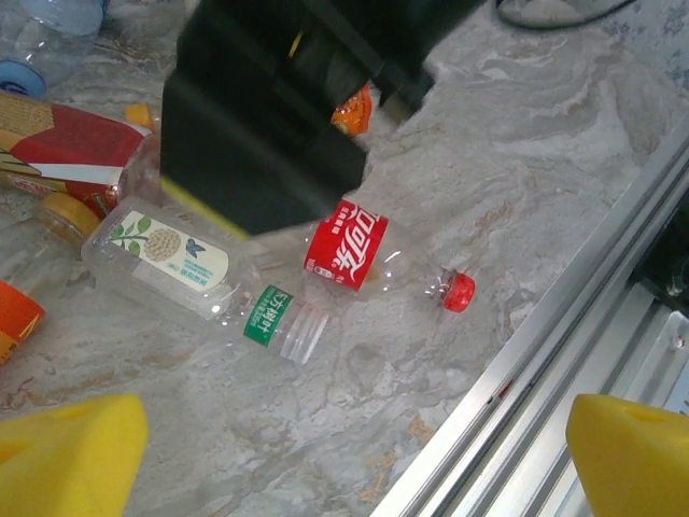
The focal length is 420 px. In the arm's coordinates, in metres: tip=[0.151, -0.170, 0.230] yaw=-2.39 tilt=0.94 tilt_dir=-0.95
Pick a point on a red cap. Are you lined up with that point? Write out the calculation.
Red cap: at (463, 290)
Going straight down, the gripper lands at: (296, 458)
Error right in the picture: about 0.116 m
Error up in the picture: about 0.116 m
Picture right, in the arm's axes = (cos(yaw), sin(yaw)) = (cos(-2.39), sin(-2.39)) = (-0.731, -0.683)
Picture up, in the arm's axes = (-sin(yaw), cos(yaw)) = (0.683, -0.731)
Move = error right * picture right + error up * picture up = 0.116 * (-0.731, -0.683) + 0.116 * (0.683, -0.731) = (-0.006, -0.164) m
New position = tip + move = (0.151, -0.170) + (-0.006, -0.164) = (0.145, -0.334) m
Distance to move = sqrt((-0.006)^2 + (-0.164)^2) = 0.164 m
Lined up (within 0.02 m)? 0.164 >= 0.02, so no
